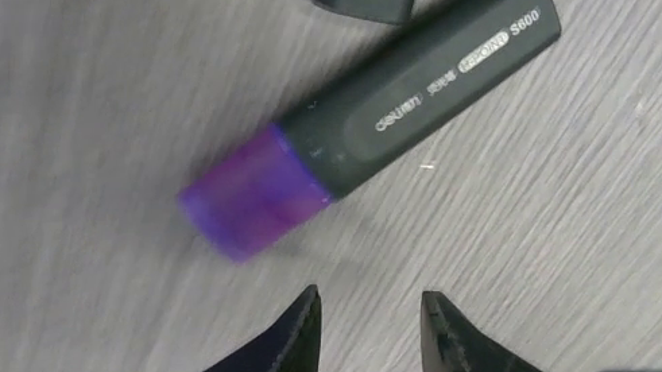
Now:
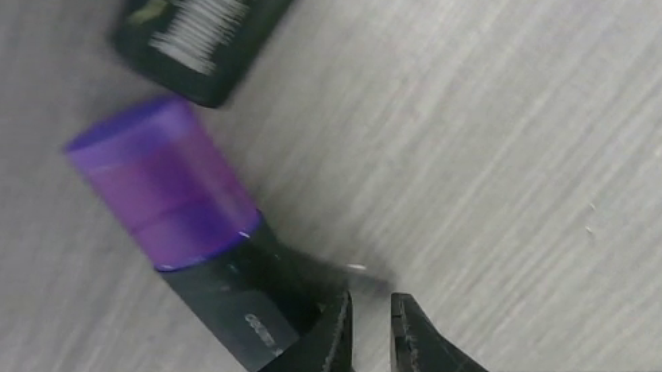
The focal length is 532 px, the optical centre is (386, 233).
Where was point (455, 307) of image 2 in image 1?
[518, 205]
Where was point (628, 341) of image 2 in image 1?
out of view
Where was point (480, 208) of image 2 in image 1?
[537, 97]
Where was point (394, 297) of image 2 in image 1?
on the gripper
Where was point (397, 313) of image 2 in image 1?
on the gripper
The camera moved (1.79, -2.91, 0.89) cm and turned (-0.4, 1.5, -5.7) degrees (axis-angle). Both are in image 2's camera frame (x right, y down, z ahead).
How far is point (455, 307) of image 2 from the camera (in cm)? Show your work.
In image 1: (518, 205)
Lens distortion: small
Without the rotation = (518, 205) rotated by (0.4, -1.5, 5.7) degrees = (506, 214)
Disparity in y = 214 - 307 = -93 px
Pixels from centre = 214 - 233 = -19 px
Depth = (focal length × move down - pixels from centre × move ahead) / disparity = (532 × (-2.91) - (-19) × 0.89) / (-93) = (-1548.12 - (-16.91)) / (-93) = -1531.21 / (-93) = 16.5 cm
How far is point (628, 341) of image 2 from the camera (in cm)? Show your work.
In image 1: out of view, so can't triangulate
Depth ≈ 19.2 cm
